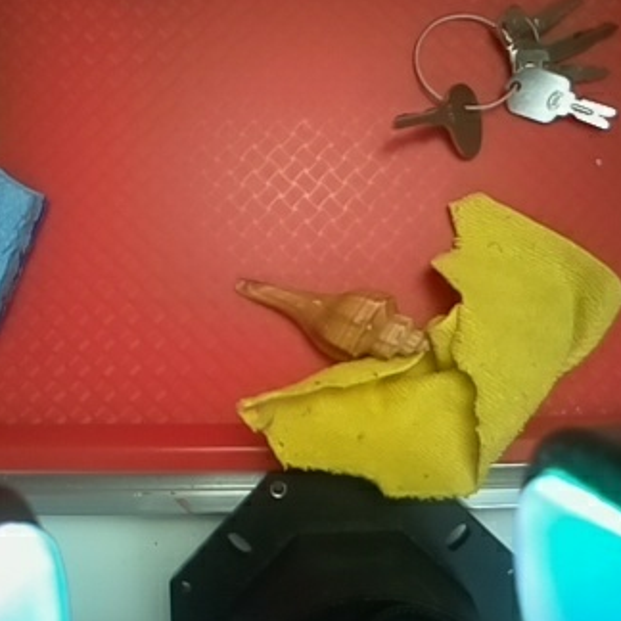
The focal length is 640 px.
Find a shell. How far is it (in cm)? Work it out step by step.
Pixel: (347, 322)
Opposite edges: (327, 354), (334, 293)
Apparent span = √((334 - 327)² + (354 - 293)²) = 61 px
Actual span ≈ 2.8 cm
Depth = focal length × actual span / apparent span = 640 × 2.8 / 61 = 29.4 cm
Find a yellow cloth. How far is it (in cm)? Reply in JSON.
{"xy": [483, 367], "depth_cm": 26.0}
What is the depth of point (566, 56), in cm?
29.9
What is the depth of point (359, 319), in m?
0.268
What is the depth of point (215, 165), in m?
0.292
